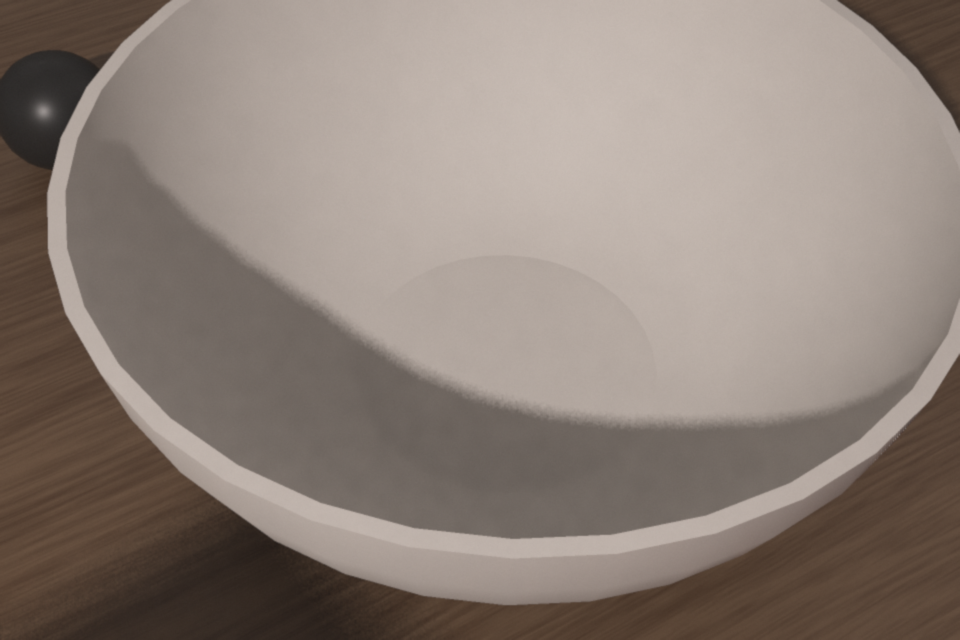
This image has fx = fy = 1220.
### Which lies at the greater depth: point x=619, y=522 or point x=38, y=101? Return JSON.
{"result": "point x=38, y=101"}

### How far back from the lens is the bowl at pixel x=513, y=274, in inches? Return JSON.
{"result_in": 11.1}

### What distance is the ball at pixel x=41, y=102 from the camera at, in inches? Return JSON.
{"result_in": 11.3}

### What's the depth to point x=295, y=362, in inches? Return JSON.
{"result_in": 10.3}

### Seen from the camera, which is farther off, point x=406, y=459 or point x=508, y=151? Return JSON.
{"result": "point x=508, y=151"}

### Report the depth value at point x=498, y=0. Answer in inches. Return JSON.
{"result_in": 11.1}

